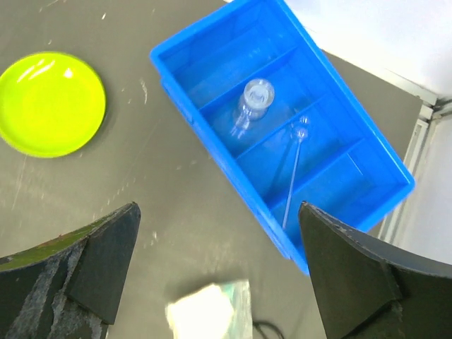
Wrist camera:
Which way should the lime-green plate seen at (52, 94) slide to reach the nearer side edge of the photo, right or left?
left
If a crop mistakenly cut the lime-green plate seen at (52, 94) out of the photo, which half was kept, left or right?
right
